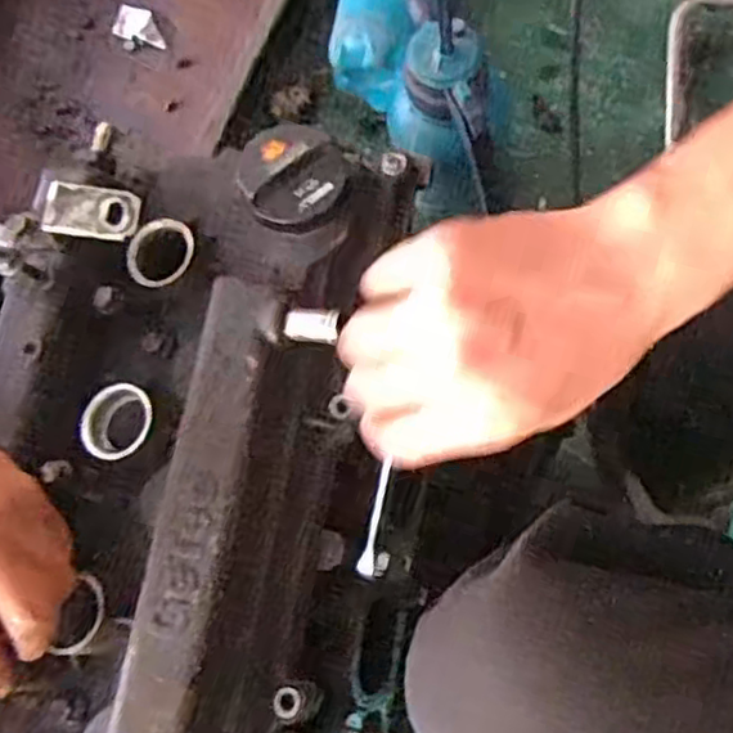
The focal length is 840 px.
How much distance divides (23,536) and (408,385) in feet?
0.60

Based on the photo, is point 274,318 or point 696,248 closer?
point 696,248

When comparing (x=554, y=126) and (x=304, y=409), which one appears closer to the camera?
(x=304, y=409)

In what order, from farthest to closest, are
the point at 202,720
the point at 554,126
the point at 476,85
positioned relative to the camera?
the point at 554,126 → the point at 476,85 → the point at 202,720

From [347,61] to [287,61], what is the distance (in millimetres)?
120

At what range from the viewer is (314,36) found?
1128 mm

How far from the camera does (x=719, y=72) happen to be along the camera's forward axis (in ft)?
3.48

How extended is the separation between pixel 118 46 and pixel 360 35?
1.212ft

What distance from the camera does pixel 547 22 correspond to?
3.637 ft

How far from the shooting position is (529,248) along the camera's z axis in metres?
0.28

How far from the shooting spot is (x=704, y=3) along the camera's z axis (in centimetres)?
99.8

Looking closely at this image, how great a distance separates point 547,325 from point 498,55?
900mm

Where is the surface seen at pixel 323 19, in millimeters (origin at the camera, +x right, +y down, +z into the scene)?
(-51, -460, 1136)

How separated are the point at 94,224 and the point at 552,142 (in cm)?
78.4

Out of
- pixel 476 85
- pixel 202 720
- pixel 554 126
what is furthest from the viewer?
pixel 554 126

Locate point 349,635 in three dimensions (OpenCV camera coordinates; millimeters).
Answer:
(-7, 136, 428)

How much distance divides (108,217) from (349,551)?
196mm

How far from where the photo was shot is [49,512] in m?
0.39

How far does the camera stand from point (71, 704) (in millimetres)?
398

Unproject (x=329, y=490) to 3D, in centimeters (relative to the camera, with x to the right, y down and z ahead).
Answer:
(-1.6, 6.2, 42.4)

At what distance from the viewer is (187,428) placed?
0.39 m

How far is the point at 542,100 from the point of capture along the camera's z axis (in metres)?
1.07

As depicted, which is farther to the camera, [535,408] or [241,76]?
[241,76]
